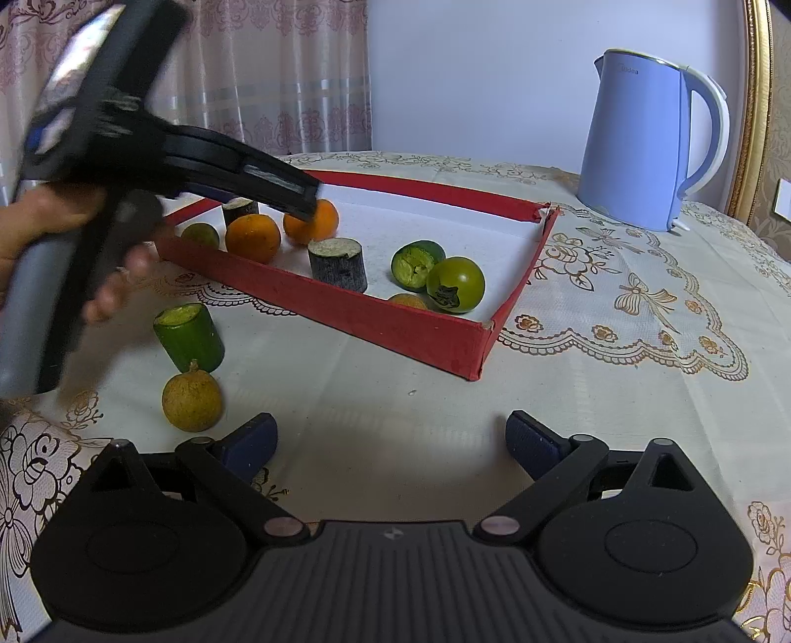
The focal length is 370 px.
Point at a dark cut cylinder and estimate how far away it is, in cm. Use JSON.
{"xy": [338, 265], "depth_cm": 21.8}
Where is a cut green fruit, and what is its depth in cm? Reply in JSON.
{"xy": [414, 265], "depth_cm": 23.4}
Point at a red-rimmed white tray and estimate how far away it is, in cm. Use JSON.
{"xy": [395, 332], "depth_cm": 18.5}
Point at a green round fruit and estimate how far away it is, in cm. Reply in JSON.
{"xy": [455, 284], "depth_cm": 20.3}
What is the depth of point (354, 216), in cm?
34.6
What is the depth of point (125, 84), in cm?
9.0
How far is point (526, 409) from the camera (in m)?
0.17
